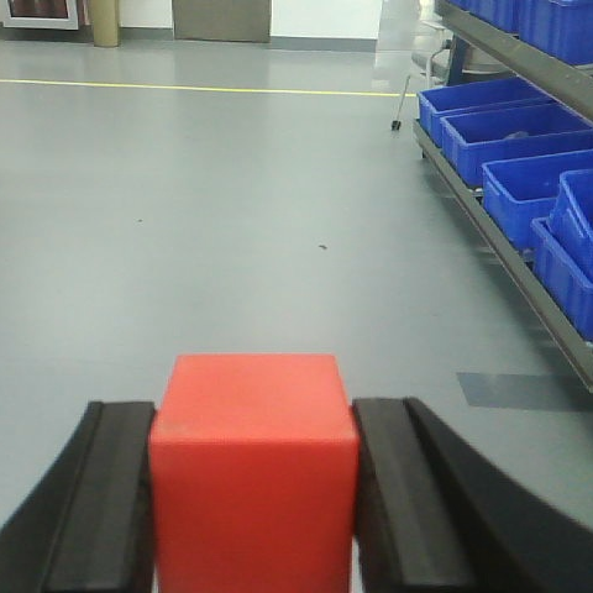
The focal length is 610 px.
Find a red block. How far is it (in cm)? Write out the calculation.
Location: (256, 439)
Endpoints: (152, 473), (356, 473)
Span in pixels = 356 − 152 = 204 px
True span ≈ 3.2 cm
Depth = focal length × true span ÷ span in pixels = 610 × 3.2 ÷ 204 = 9.6 cm
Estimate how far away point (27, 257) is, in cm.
212.1
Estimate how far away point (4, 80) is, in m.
4.116
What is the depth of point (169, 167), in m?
2.848
